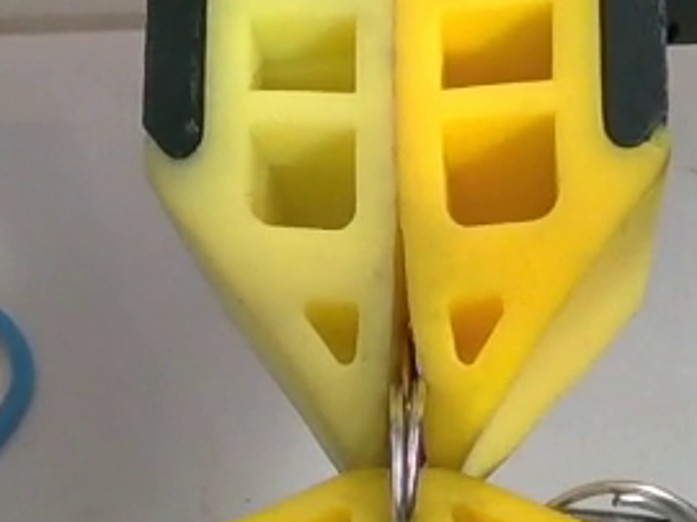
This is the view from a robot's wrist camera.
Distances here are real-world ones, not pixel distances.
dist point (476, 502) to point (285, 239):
28 mm
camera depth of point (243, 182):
95 mm
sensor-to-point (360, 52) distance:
94 mm
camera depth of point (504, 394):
91 mm
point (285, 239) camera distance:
94 mm
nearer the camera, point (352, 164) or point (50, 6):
point (352, 164)
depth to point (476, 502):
86 mm
